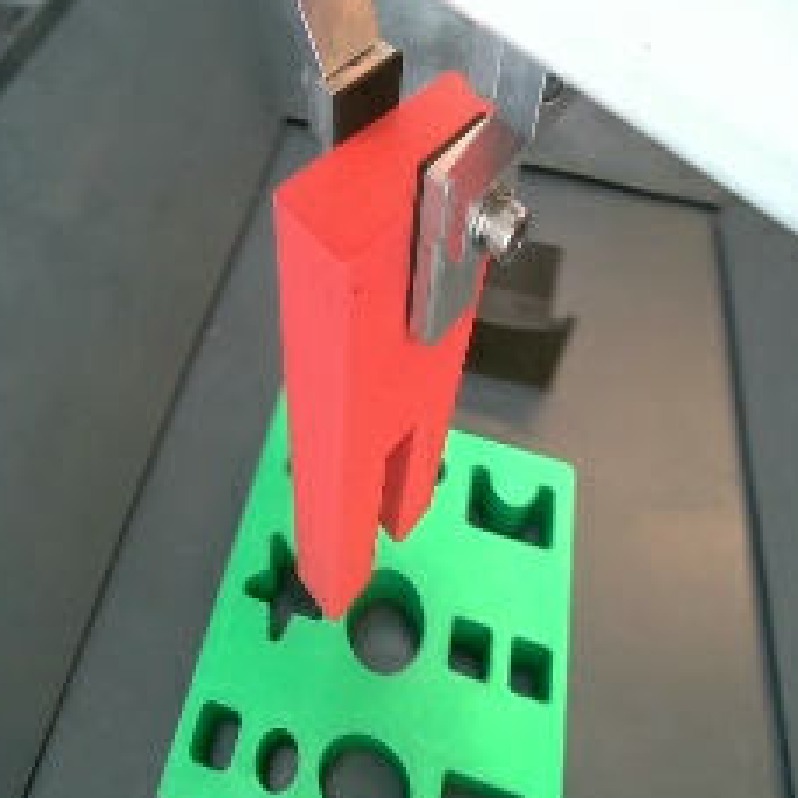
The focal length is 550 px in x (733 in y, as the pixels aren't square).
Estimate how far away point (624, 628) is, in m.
0.409
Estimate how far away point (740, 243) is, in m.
0.561
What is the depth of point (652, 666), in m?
0.397
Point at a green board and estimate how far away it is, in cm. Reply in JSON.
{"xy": [281, 698], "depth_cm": 34.2}
